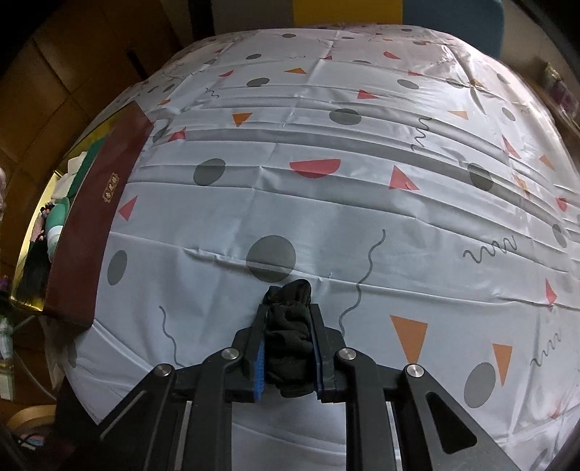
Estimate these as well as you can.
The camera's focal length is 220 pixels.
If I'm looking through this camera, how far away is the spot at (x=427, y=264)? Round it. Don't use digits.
Twelve centimetres
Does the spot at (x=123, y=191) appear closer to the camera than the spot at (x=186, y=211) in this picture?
No
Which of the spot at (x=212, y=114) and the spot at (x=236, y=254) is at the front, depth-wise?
The spot at (x=236, y=254)
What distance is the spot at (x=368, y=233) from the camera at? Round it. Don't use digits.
Thirteen centimetres
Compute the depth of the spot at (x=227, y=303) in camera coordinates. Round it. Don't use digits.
Thirteen centimetres
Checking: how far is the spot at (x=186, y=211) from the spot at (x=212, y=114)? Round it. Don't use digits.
Fourteen centimetres
